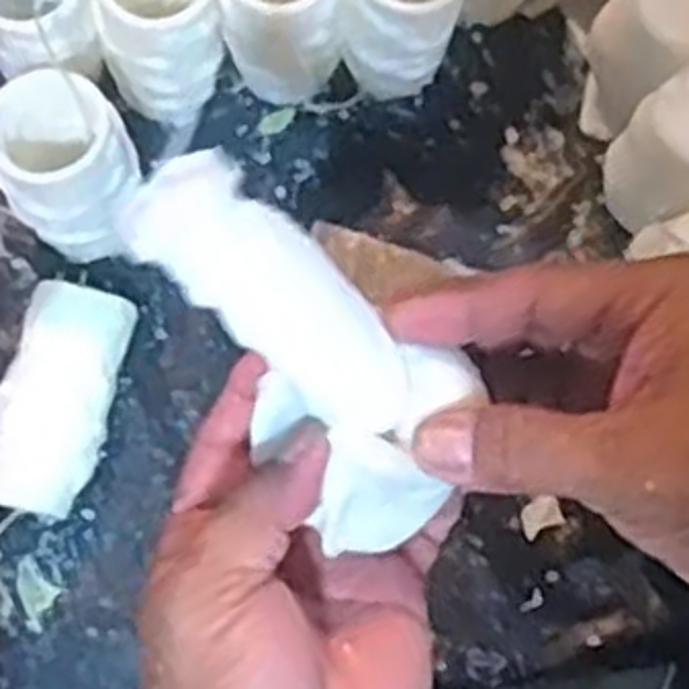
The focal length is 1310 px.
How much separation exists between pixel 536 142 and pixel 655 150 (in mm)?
112

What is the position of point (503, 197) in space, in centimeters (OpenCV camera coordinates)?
(9.0, -8.3, 72.8)

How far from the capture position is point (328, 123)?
73.9cm

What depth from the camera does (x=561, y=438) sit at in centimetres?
37.3

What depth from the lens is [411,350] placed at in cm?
39.3

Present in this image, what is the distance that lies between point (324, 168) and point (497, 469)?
386mm

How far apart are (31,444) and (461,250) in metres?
0.246

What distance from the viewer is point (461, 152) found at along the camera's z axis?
73.4 cm

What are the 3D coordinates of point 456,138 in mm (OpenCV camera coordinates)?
(64, -117, 736)

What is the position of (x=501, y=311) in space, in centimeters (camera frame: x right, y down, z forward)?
(4.7, -1.0, 38.6)

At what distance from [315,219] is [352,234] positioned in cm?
2.2

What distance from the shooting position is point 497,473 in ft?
1.230

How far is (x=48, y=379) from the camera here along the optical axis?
26.23 inches

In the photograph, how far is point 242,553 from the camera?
0.370 m

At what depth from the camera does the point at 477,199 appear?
28.66 inches

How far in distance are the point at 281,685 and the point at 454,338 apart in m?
0.108

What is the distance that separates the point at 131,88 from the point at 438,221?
0.182m

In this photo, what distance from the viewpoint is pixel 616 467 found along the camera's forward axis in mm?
371
